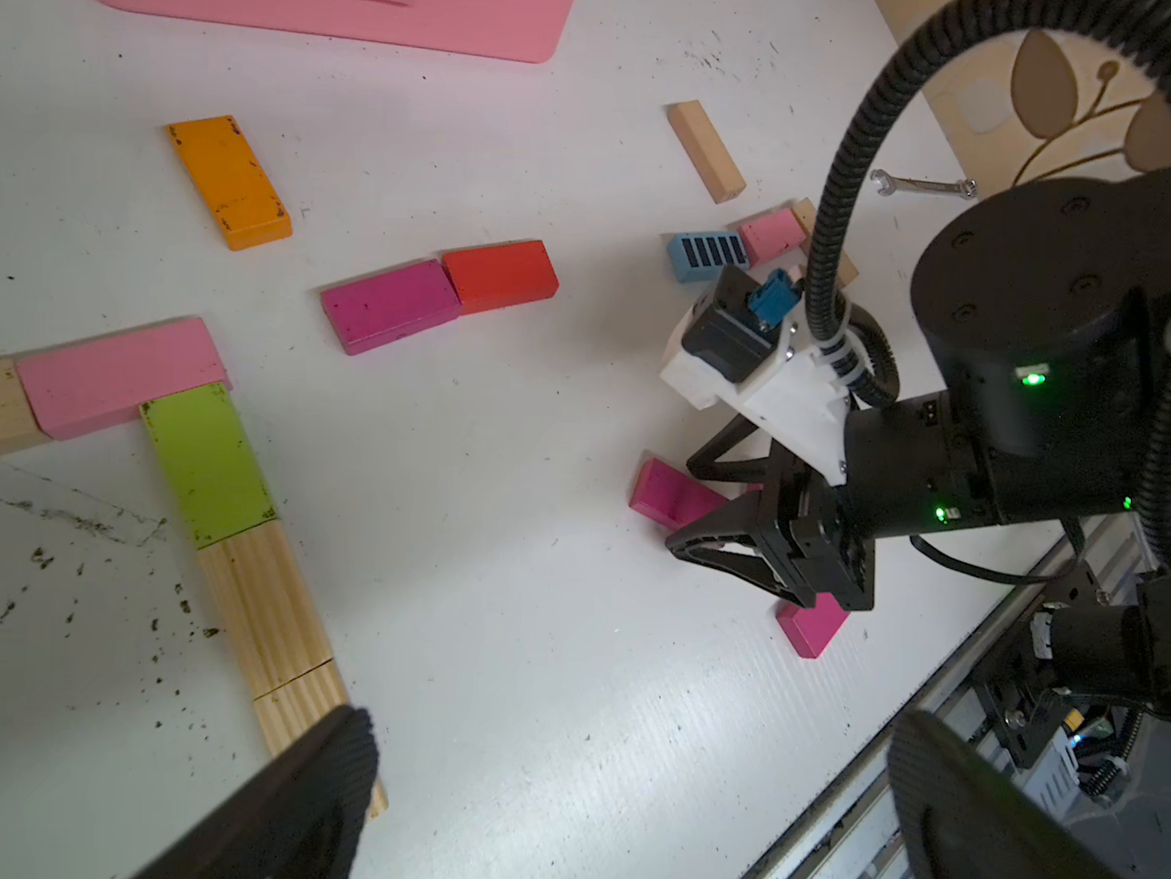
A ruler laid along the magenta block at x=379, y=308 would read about 60 mm.
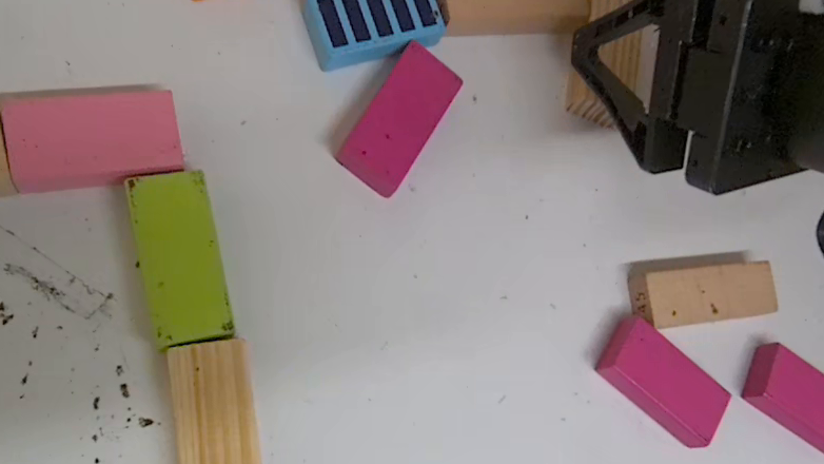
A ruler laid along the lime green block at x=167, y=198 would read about 60 mm.
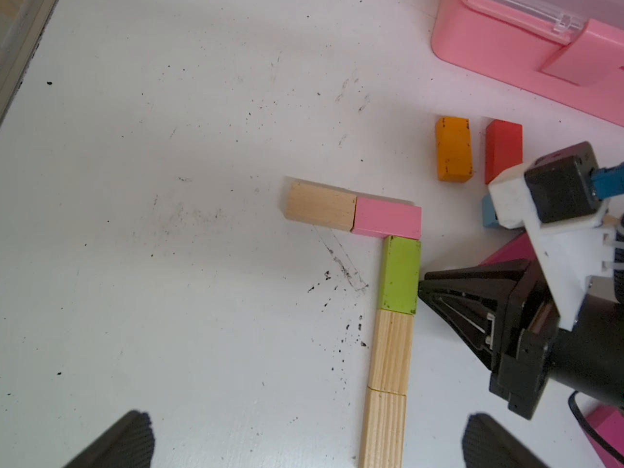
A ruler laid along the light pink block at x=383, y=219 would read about 59 mm.
